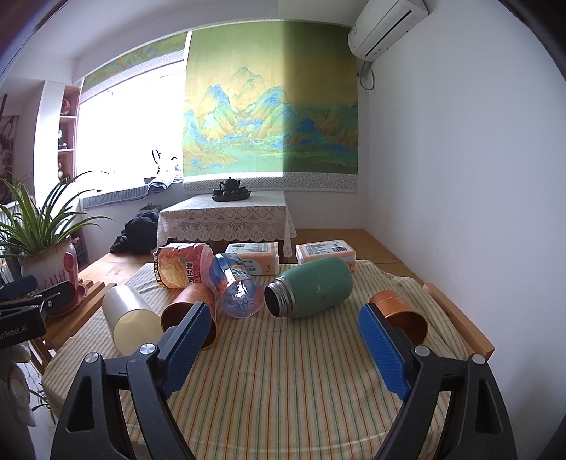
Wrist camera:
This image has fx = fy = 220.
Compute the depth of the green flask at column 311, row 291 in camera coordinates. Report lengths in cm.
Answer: 29.1 centimetres
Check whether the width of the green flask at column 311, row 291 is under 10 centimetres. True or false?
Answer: true
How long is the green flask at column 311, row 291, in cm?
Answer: 13.7 centimetres
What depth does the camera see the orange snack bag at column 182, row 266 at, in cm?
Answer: 34.3 centimetres
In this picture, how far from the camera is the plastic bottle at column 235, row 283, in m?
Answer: 0.299 metres
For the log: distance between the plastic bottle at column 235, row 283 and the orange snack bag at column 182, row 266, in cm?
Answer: 11.5 centimetres
